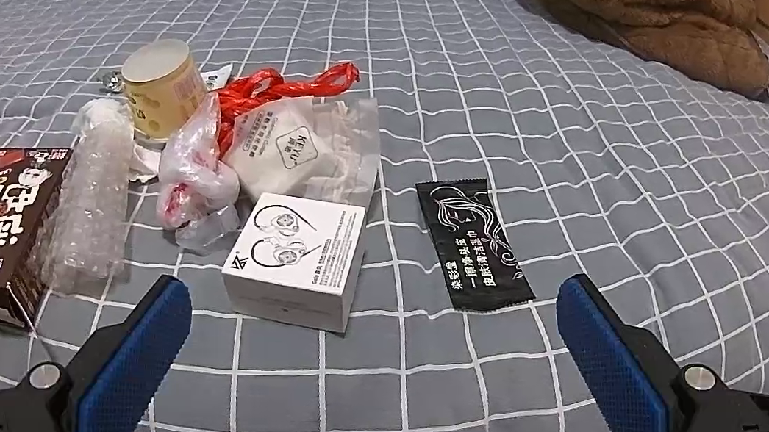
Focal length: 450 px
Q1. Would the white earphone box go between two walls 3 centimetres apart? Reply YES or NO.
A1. NO

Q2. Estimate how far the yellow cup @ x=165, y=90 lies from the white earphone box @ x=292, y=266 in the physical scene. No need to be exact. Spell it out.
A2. twenty centimetres

